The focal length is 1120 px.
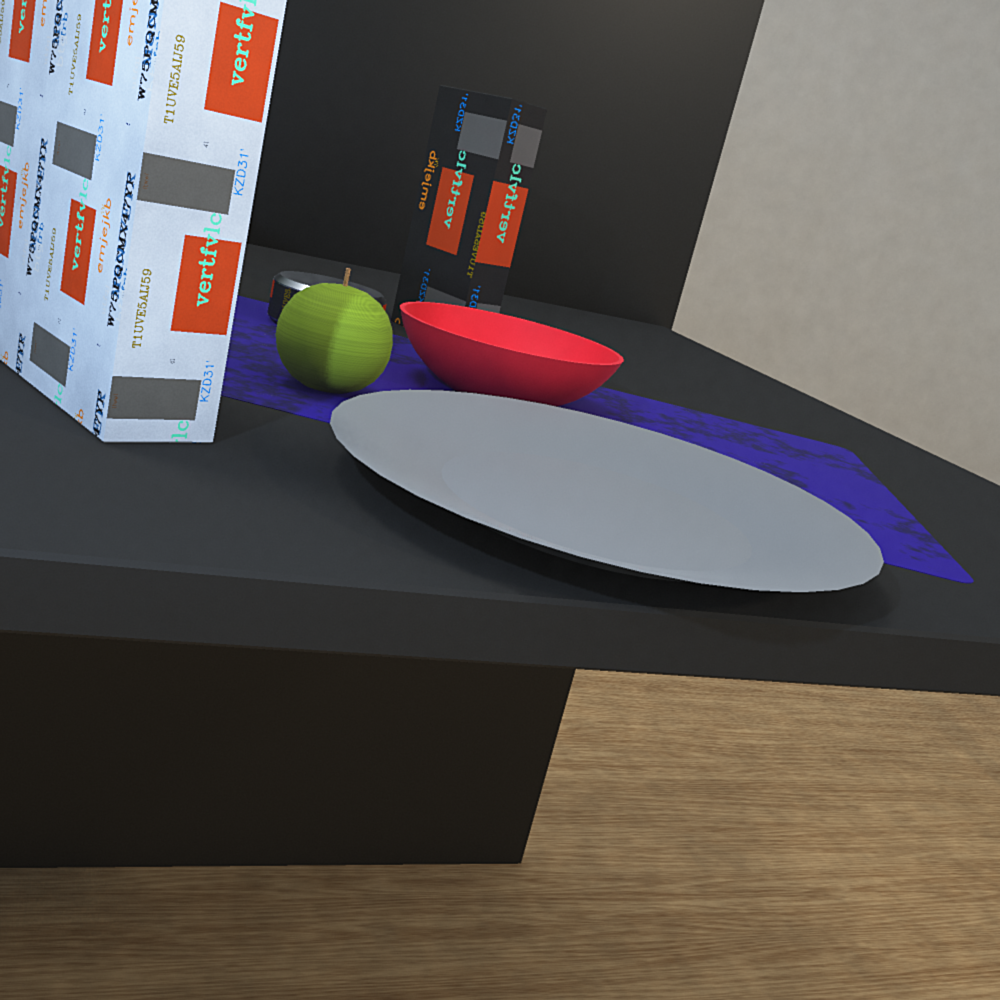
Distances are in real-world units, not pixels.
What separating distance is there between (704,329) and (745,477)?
3766 millimetres

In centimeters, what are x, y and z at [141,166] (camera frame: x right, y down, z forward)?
(-14.1, -13.1, 44.0)

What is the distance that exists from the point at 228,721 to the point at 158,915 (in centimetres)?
24.8

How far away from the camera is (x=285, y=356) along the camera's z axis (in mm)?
633

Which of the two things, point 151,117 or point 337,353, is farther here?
point 337,353

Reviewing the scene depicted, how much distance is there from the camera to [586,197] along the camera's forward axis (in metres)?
1.336

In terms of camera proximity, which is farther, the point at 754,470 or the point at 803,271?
the point at 803,271

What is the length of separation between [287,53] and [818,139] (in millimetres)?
3335

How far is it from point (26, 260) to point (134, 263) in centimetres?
10.6

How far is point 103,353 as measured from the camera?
470 mm

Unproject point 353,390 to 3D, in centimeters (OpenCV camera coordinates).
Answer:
(-8.5, -6.3, 64.6)

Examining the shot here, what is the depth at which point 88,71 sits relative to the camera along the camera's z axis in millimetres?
472

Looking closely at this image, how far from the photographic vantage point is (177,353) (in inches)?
18.91

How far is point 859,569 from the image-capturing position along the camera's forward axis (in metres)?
0.492

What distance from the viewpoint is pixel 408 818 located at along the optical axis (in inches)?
61.92

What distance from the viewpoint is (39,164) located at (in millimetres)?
512

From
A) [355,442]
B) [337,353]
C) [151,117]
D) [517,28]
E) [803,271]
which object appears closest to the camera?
[151,117]
